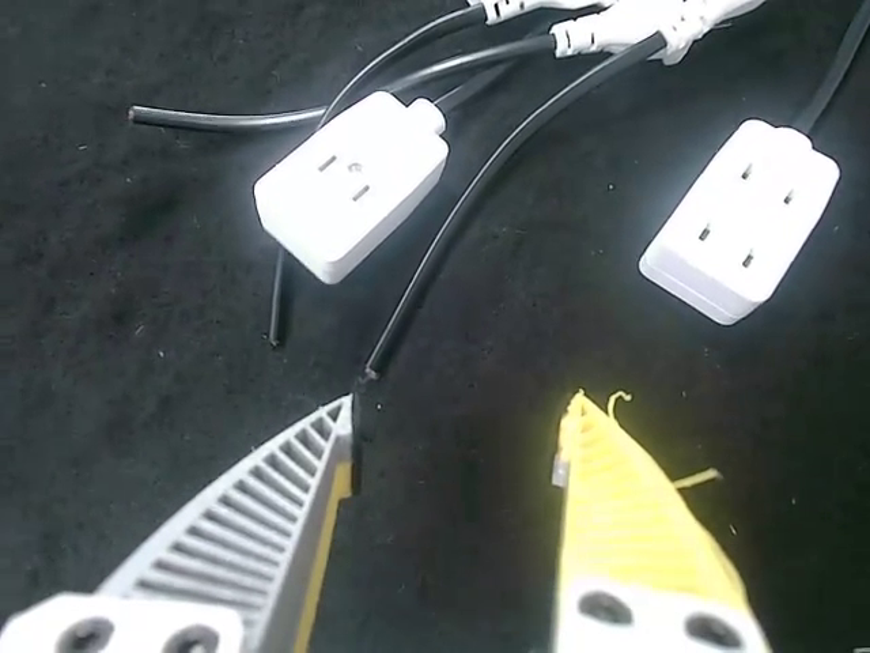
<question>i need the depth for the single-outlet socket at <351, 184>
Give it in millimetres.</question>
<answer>162</answer>
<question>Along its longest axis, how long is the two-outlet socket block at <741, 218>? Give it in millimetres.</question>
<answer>53</answer>
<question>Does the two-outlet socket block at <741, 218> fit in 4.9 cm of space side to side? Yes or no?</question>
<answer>yes</answer>
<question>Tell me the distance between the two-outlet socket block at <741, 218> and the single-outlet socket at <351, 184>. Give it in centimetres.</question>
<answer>9.7</answer>
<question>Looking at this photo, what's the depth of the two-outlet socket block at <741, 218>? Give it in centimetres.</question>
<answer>15.0</answer>
